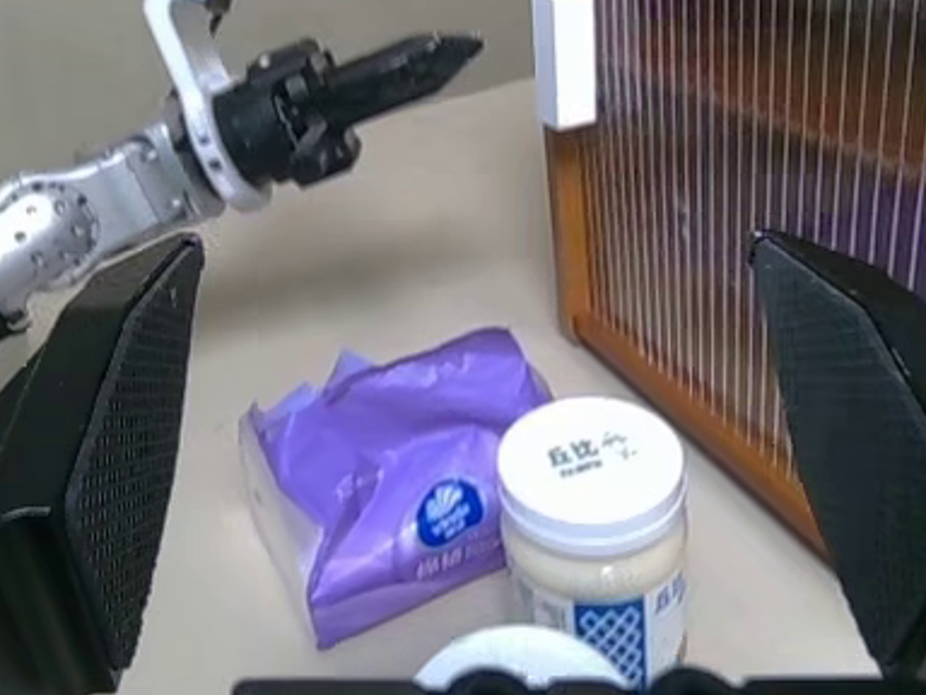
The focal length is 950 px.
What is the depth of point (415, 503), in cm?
30.0
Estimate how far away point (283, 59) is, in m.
0.419
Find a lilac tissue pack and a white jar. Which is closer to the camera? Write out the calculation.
Lilac tissue pack: pixel (372, 466), depth ≈ 30.4 cm
White jar: pixel (592, 466), depth ≈ 25.1 cm
Comparison: 25.1 < 30.4
Closer: white jar
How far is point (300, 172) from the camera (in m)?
0.421
